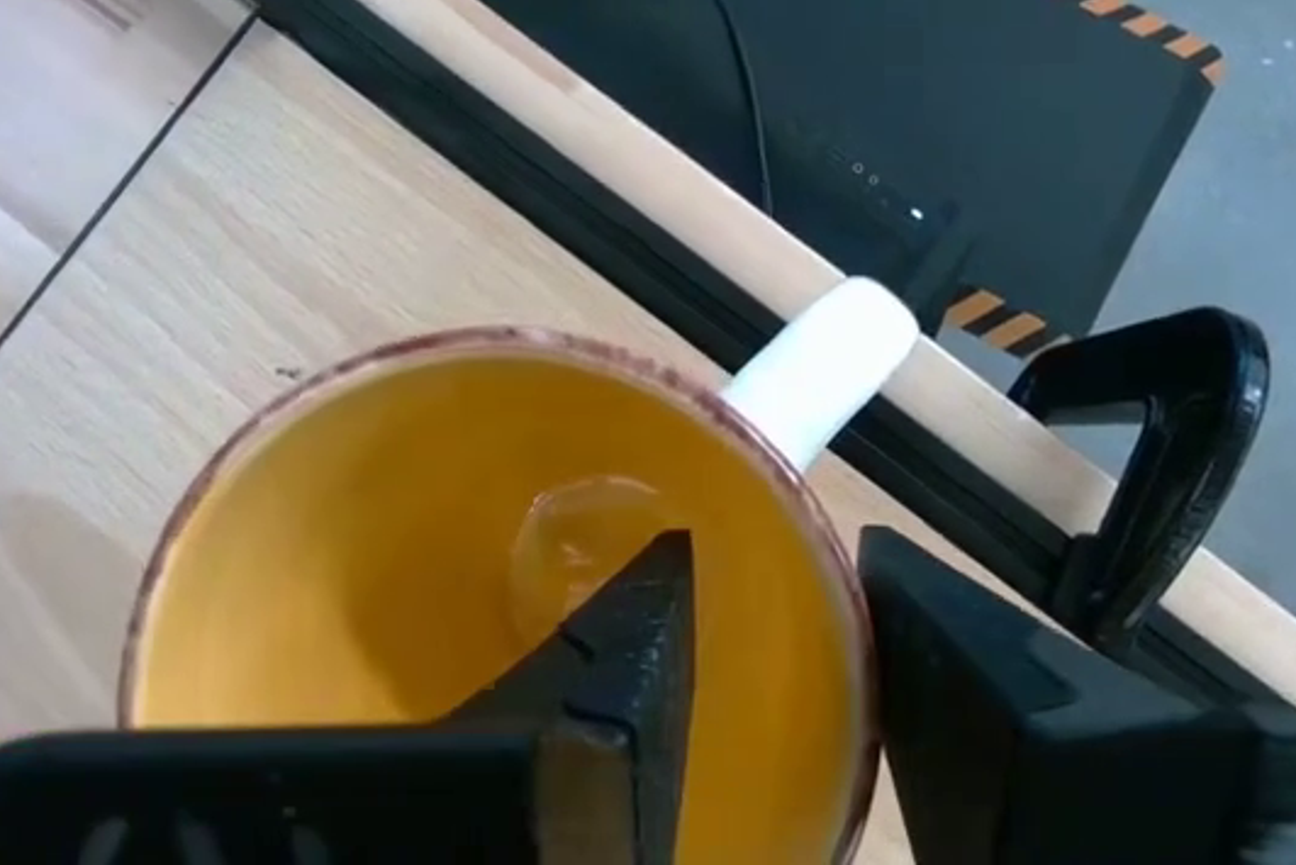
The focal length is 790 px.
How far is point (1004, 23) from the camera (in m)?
1.021
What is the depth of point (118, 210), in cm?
19.6
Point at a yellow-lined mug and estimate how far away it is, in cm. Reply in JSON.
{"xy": [410, 512], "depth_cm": 11.6}
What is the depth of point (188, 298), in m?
0.195
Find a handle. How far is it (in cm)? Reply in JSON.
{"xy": [1168, 374], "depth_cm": 21.0}
